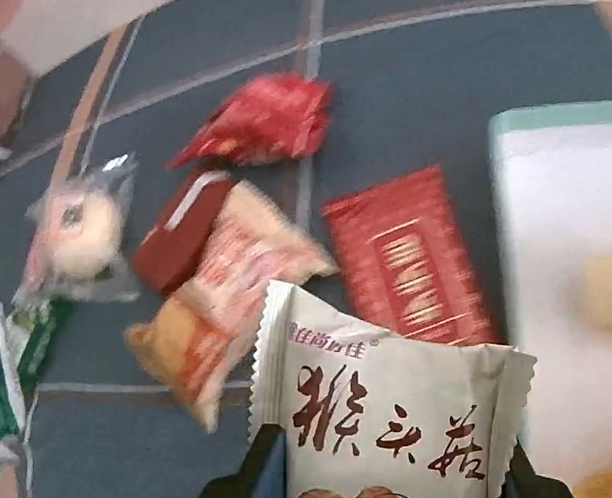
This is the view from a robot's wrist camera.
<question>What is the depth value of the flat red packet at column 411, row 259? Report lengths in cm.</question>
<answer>Approximately 20.6 cm.</answer>
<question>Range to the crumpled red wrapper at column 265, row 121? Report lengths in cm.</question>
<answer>Approximately 24.9 cm.</answer>
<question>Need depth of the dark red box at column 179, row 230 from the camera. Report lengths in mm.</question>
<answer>Approximately 251 mm.</answer>
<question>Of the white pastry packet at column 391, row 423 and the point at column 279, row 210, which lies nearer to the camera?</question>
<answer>The white pastry packet at column 391, row 423.</answer>
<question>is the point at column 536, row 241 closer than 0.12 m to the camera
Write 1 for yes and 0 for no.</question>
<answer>0</answer>
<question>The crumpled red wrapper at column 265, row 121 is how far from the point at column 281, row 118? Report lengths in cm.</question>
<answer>Approximately 0.9 cm.</answer>
